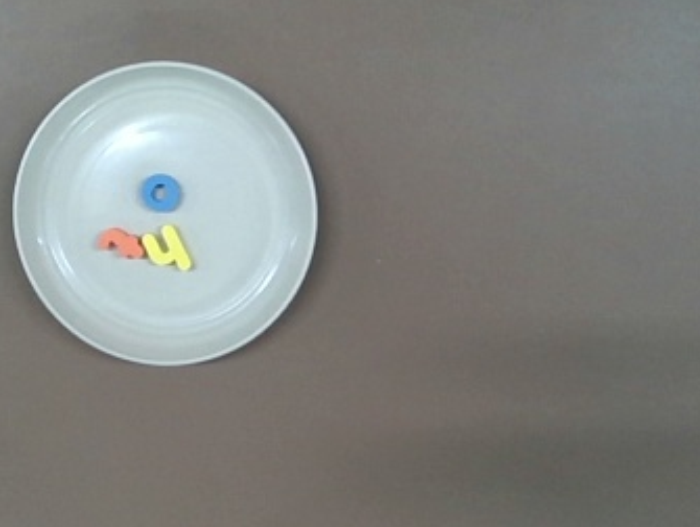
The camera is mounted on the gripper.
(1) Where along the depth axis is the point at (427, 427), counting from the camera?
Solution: approx. 58.5 cm
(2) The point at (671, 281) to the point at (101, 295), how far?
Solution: approx. 39.6 cm
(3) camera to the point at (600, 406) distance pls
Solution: approx. 59.7 cm
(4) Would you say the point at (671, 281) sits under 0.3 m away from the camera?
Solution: no
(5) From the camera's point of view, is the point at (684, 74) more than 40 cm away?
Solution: yes
